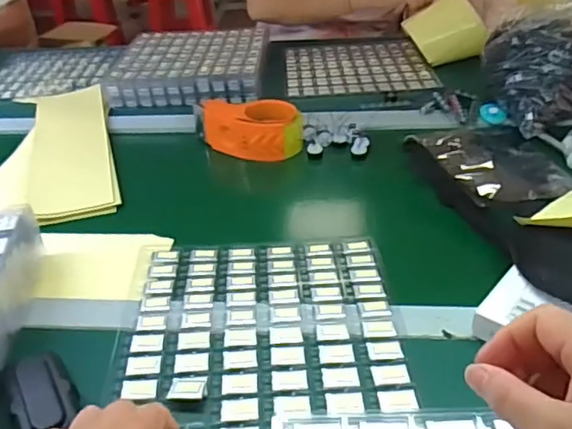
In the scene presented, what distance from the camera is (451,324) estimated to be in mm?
524

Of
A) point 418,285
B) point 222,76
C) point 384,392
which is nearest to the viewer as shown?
point 384,392

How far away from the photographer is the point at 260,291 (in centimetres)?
57.1

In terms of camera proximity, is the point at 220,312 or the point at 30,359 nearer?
the point at 30,359

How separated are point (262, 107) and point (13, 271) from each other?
414 millimetres

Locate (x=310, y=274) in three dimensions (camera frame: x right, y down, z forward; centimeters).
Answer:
(2.5, 6.2, 58.9)

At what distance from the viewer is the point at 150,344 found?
518 mm

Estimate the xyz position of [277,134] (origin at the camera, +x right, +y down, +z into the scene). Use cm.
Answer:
(-1.3, -11.3, 80.3)

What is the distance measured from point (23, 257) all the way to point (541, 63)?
70.9cm

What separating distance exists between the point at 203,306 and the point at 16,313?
0.588 feet

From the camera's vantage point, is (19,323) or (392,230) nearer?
(19,323)

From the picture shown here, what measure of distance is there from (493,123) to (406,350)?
0.48 metres

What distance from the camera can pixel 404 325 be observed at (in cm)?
52.7

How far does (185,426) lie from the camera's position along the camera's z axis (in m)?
0.45

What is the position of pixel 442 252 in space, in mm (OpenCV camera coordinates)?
(199, 48, 734)

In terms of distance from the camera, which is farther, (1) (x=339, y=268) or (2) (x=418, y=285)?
(2) (x=418, y=285)

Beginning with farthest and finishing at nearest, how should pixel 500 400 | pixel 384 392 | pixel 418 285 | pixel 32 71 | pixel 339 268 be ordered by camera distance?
1. pixel 32 71
2. pixel 418 285
3. pixel 339 268
4. pixel 384 392
5. pixel 500 400

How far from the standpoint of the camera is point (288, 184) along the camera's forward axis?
32.01 inches

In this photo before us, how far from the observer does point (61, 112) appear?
3.052 ft

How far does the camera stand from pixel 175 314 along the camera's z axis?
1.805 ft

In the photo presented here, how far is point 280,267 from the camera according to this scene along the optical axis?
602mm

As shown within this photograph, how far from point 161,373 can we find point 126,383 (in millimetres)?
31

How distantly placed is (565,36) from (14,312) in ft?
2.52
